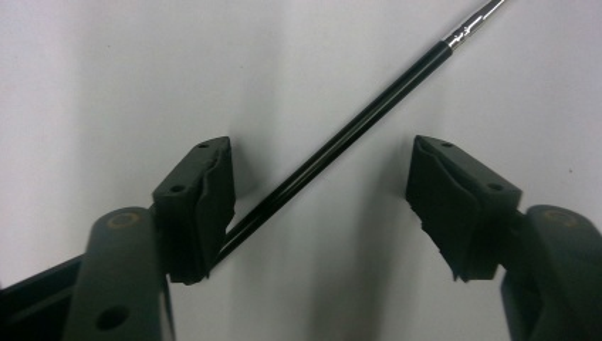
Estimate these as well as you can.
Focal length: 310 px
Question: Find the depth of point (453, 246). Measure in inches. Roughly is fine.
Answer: Around 3 in

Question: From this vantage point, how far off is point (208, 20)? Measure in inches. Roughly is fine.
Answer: Around 4 in

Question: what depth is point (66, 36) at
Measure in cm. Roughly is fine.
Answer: Around 10 cm

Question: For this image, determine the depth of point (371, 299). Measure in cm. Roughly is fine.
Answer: Around 11 cm

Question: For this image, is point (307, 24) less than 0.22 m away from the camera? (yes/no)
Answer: Yes

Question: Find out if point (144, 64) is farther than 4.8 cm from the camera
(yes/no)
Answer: Yes

